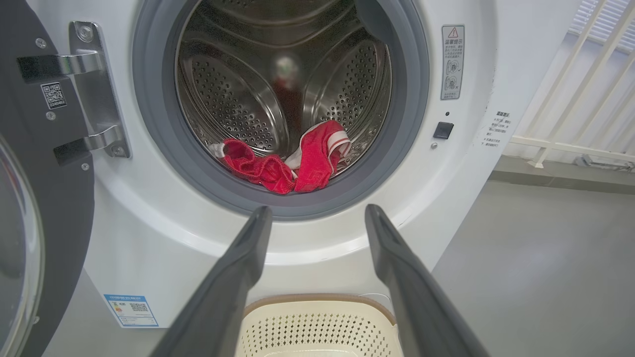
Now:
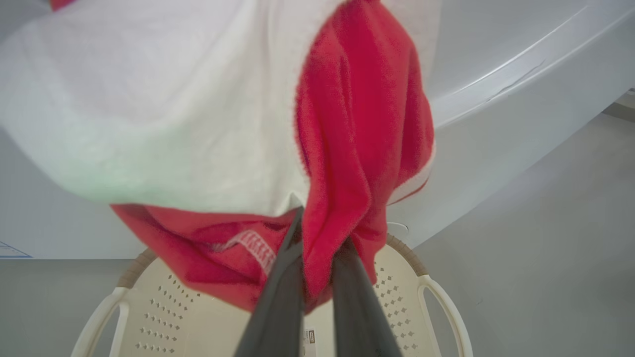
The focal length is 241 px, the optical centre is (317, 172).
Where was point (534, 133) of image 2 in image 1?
[433, 229]
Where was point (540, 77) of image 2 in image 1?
[418, 209]
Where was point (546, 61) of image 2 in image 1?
[418, 204]
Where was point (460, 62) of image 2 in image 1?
[385, 207]
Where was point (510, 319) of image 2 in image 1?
out of view
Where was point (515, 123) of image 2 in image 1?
[420, 227]
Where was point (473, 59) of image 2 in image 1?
[390, 206]
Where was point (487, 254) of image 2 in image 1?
[477, 317]
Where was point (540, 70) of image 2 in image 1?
[417, 207]
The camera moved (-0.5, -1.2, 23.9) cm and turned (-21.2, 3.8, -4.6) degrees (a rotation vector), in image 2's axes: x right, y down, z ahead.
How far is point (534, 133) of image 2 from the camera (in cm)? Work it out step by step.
Same point in image 1: (433, 229)
Lens distortion: too large to triangulate
Depth ≈ 18.0 cm
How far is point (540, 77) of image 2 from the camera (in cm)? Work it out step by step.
Same point in image 1: (418, 209)
Lens distortion: too large to triangulate
Depth ≈ 14.0 cm
